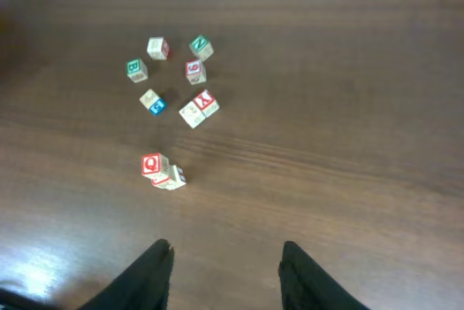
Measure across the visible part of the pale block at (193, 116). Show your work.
Physical size ≈ 3.8 cm
Edge pixels: (185, 106), (199, 123)
Size in pixels = √((199 − 185)² + (123 − 106)²) = 22 px
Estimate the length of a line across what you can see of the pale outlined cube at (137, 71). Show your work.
Physical size ≈ 4.0 cm
Edge pixels: (133, 60), (140, 80)
Size in pixels = √((140 − 133)² + (80 − 60)²) = 21 px
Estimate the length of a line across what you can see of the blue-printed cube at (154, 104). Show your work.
Physical size ≈ 4.5 cm
Edge pixels: (144, 94), (162, 111)
Size in pixels = √((162 − 144)² + (111 − 94)²) = 25 px
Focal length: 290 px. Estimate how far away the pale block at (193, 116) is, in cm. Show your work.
Distance = focal length × physical size / size in pixels = 290 × 3.8 / 22 = 50.1 cm
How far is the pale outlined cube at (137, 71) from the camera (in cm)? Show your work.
Distance = focal length × physical size / size in pixels = 290 × 4.0 / 21 = 55.2 cm
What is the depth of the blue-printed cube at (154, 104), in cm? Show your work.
Distance = focal length × physical size / size in pixels = 290 × 4.5 / 25 = 52.2 cm
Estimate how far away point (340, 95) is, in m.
0.47
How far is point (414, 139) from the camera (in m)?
0.43
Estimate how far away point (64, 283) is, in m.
0.49
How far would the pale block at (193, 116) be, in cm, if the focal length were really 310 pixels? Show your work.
Distance = focal length × physical size / size in pixels = 310 × 3.8 / 22 = 53.5 cm
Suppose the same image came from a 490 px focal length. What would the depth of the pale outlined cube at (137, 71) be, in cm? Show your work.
Distance = focal length × physical size / size in pixels = 490 × 4.0 / 21 = 93.3 cm
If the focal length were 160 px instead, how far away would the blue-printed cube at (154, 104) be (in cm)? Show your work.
Distance = focal length × physical size / size in pixels = 160 × 4.5 / 25 = 28.8 cm
